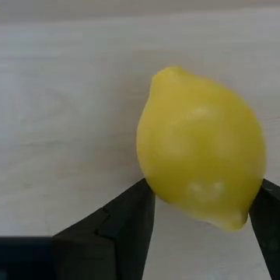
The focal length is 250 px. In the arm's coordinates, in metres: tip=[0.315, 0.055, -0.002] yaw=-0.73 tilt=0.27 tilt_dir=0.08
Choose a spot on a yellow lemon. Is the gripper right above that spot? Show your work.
Yellow lemon: pixel (201, 148)
Spot straight below the gripper: (195, 186)
Offset right in the image ≈ -0.005 m (as if seen from straight overhead; perspective puts the point's pixel right of the landing spot)
Offset up in the image ≈ 0.021 m
Image right, in the arm's axes = (cos(yaw), sin(yaw)) = (cos(-0.73), sin(-0.73)) = (0.745, -0.667)
Image up, in the arm's axes = (-sin(yaw), cos(yaw)) = (0.667, 0.745)
Move = offset right × image right + offset up × image up = -0.005 × (0.745, -0.667) + 0.021 × (0.667, 0.745) = (0.010, 0.019) m
Goal = tip + move = (0.315, 0.055) + (0.010, 0.019) = (0.325, 0.074) m
Distance to move = √(0.010² + 0.019²) = 0.021 m
Lined up (within 0.02 m)? 0.021 ≥ 0.02, so no
